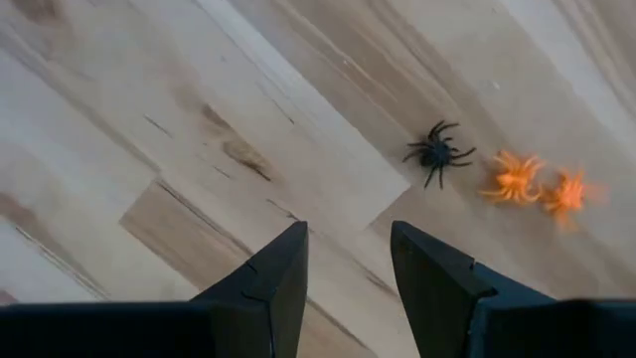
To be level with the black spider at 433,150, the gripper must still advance 0.064 metres.
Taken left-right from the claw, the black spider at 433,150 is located 0.045 metres to the right.
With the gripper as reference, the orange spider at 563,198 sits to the right.
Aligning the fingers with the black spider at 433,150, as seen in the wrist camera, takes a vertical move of 0.011 metres up.
